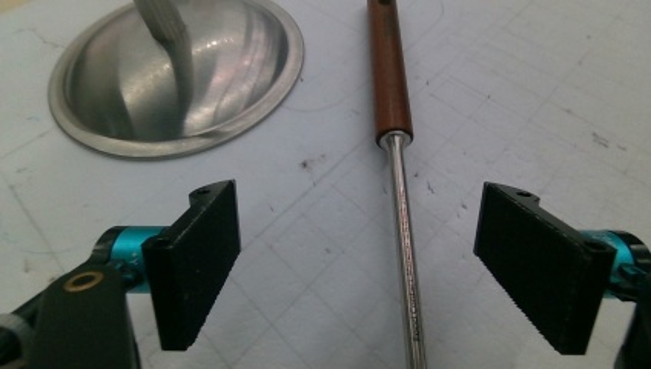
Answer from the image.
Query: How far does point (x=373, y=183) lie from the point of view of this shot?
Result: It's roughly 15.6 cm from the lens.
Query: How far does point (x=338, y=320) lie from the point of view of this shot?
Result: It's roughly 12.6 cm from the lens.
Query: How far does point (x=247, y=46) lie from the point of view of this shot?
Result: It's roughly 19.6 cm from the lens.
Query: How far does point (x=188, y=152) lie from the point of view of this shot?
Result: It's roughly 16.5 cm from the lens.
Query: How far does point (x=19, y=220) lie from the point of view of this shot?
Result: It's roughly 14.9 cm from the lens.
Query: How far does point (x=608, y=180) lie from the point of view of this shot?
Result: It's roughly 15.5 cm from the lens.
